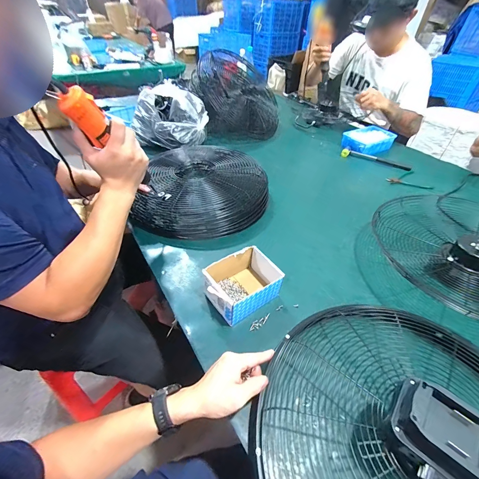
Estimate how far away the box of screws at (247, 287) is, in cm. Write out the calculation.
Opposite edges: (211, 304), (272, 262)
True size ≈ 15.4 cm
Size in the image = √((272 − 211)² + (304 − 262)²) = 74 px
Focal length ≈ 250 px
Distance = focal length × true size / size in the image = 250 × 15.4 / 74 = 52.0 cm
